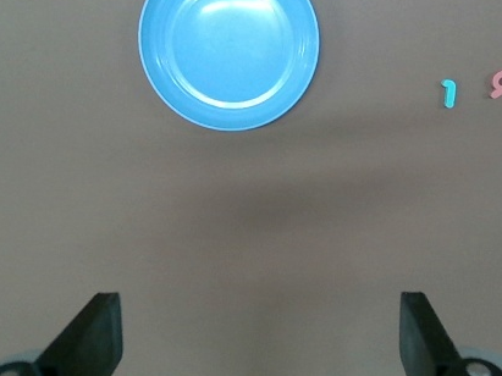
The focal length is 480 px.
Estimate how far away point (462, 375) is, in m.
0.104
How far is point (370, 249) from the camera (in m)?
0.591
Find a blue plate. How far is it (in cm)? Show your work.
Pixel: (230, 42)
Opposite edges: (139, 39), (319, 39)
Span in pixels = 319 - 139 = 180 px
Actual span ≈ 19.7 cm
Depth = focal length * actual span / span in pixels = 480 * 19.7 / 180 = 52.5 cm
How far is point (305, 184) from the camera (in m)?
0.574
